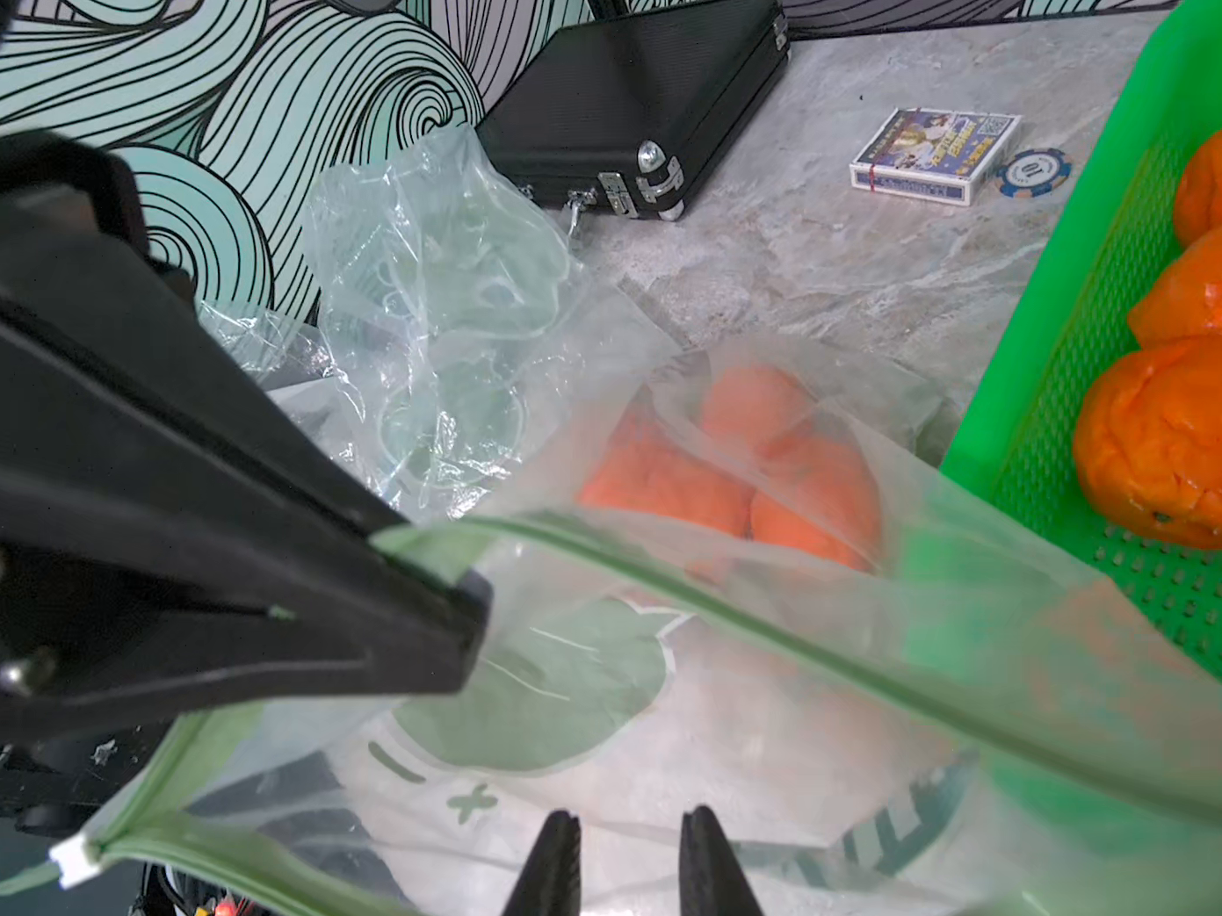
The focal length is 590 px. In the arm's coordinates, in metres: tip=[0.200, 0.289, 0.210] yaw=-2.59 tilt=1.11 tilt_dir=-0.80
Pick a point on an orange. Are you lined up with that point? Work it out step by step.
Orange: at (1200, 443)
Going straight down, the gripper lands at: (814, 903)
Error right in the picture ≈ 0.170 m
Error up in the picture ≈ 0.130 m
Picture right, in the arm's axes = (cos(yaw), sin(yaw)) = (cos(-2.59), sin(-2.59)) = (-0.852, -0.524)
Picture up, in the arm's axes = (-sin(yaw), cos(yaw)) = (0.524, -0.852)
Move = error right * picture right + error up * picture up = 0.170 * (-0.852, -0.524) + 0.130 * (0.524, -0.852) = (-0.077, -0.200) m
Target = tip + move = (0.200, 0.289) + (-0.077, -0.200) = (0.123, 0.089) m
Length of the move = sqrt((-0.077)^2 + (-0.200)^2) = 0.214 m
Lined up (within 0.02 m)? 0.214 >= 0.02, so no
